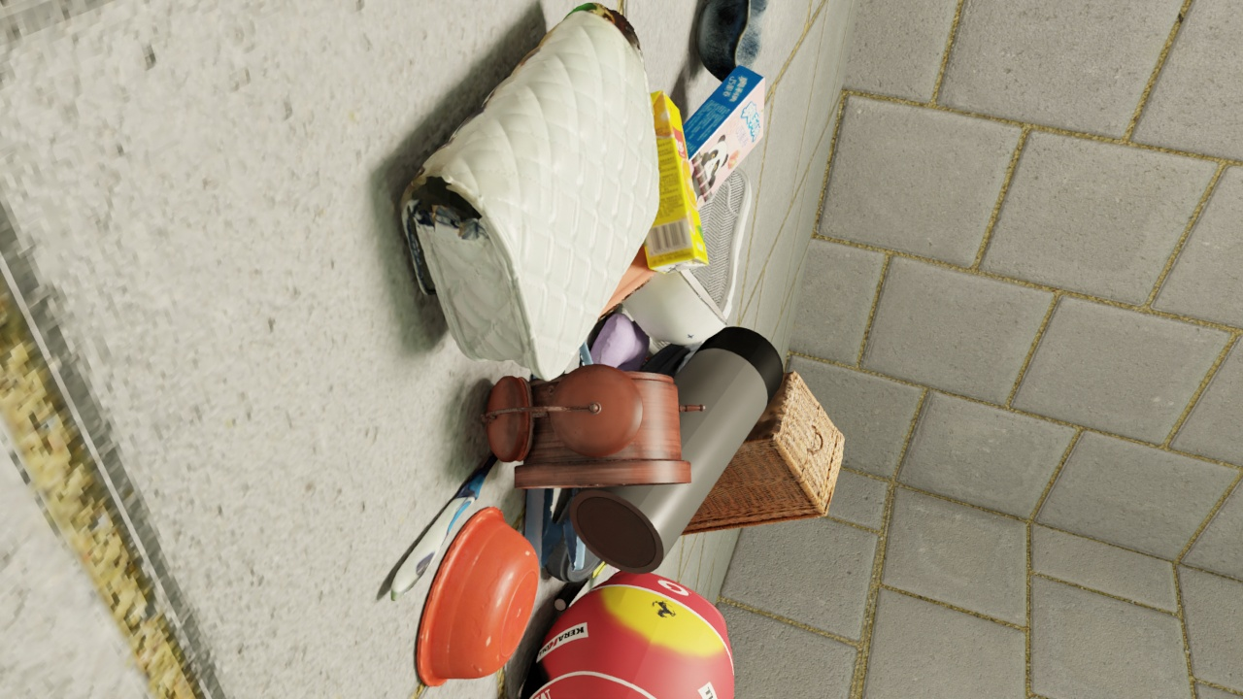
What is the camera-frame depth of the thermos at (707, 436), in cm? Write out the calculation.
Edge pixels: (769, 341), (595, 556)
Physical span across the view: about 23.4 cm
Span in the image = sqrt((769 - 595)^2 + (556 - 341)^2) = 277 px
Focal length: about 890 px
Depth = focal length * physical span / span in the image = 890 * 23.4 / 277 = 75.2 cm
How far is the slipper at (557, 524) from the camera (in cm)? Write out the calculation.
Edge pixels: (667, 346), (567, 580)
Physical span across the view: about 24.2 cm
Span in the image = sqrt((667 - 567)^2 + (580 - 346)^2) = 254 px
Depth = focal length * physical span / span in the image = 890 * 24.2 / 254 = 84.8 cm
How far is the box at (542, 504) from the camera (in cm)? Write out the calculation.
Edge pixels: (582, 345), (579, 572)
Physical span across the view: about 18.5 cm
Span in the image = sqrt((582 - 579)^2 + (572 - 345)^2) = 227 px
Depth = focal length * physical span / span in the image = 890 * 18.5 / 227 = 72.5 cm
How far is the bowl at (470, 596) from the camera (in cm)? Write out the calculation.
Edge pixels: (497, 507), (438, 686)
Physical span across the view: about 13.3 cm
Span in the image = sqrt((497 - 438)^2 + (686 - 507)^2) = 188 px
Depth = focal length * physical span / span in the image = 890 * 13.3 / 188 = 63.0 cm
